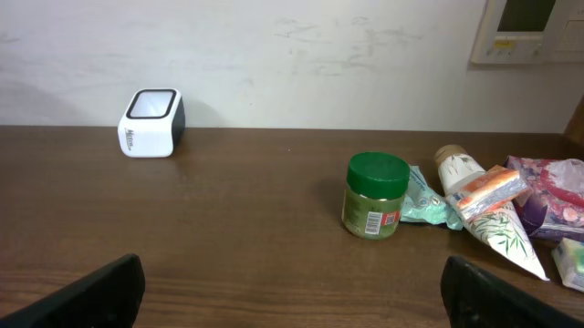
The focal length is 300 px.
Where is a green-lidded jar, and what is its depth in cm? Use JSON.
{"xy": [378, 174], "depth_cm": 31.3}
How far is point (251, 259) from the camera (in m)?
0.322
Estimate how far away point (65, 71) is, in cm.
58.6
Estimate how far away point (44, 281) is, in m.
0.291
